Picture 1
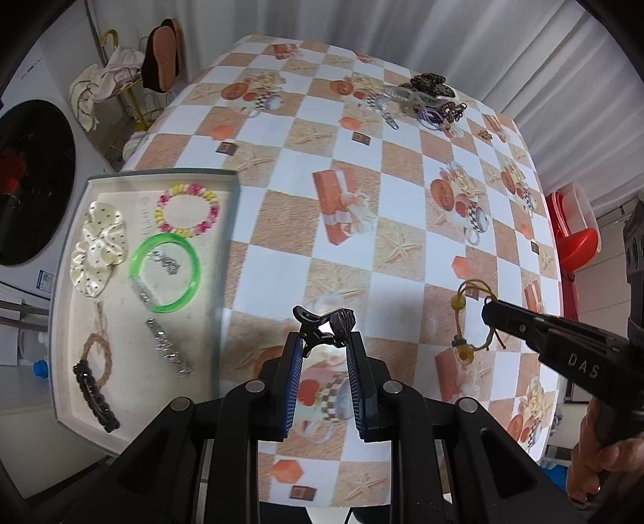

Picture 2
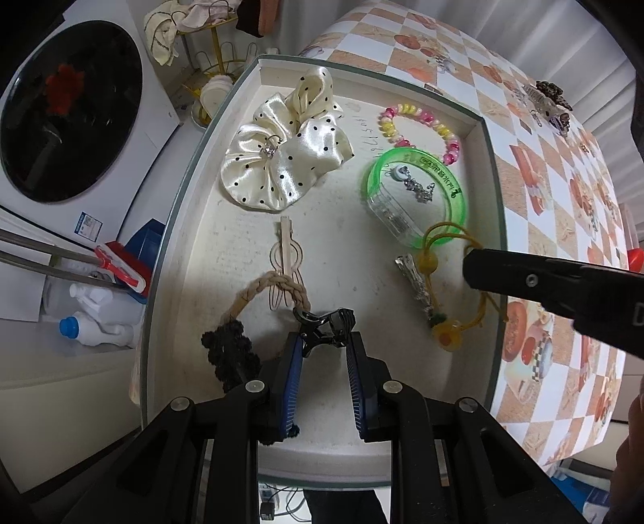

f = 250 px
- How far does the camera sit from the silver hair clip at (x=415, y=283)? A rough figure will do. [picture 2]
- Roughly 0.16 metres from the viewpoint.
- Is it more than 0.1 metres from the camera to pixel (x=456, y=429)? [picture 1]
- no
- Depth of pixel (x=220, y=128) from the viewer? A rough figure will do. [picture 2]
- About 0.14 metres.
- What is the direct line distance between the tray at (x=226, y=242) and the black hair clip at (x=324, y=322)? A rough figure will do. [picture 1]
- Just about 0.15 metres.
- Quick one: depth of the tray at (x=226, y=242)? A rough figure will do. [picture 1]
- Depth: 0.23 metres.
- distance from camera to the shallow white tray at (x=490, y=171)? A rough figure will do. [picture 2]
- The camera is 0.16 metres from the shallow white tray at (x=490, y=171).
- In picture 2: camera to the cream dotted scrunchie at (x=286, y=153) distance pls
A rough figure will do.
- About 0.13 metres from the camera.
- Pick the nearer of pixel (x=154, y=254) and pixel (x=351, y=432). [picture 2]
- Looks like pixel (x=351, y=432).
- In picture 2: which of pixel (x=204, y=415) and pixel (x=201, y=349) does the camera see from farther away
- I'd go with pixel (x=201, y=349).
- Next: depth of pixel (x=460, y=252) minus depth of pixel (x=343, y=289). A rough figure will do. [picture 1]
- Estimated 0.04 metres.
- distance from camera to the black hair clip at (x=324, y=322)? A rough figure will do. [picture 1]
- I'd estimate 0.13 metres.
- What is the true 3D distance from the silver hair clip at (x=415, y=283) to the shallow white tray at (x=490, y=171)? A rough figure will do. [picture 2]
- My estimate is 0.12 metres.
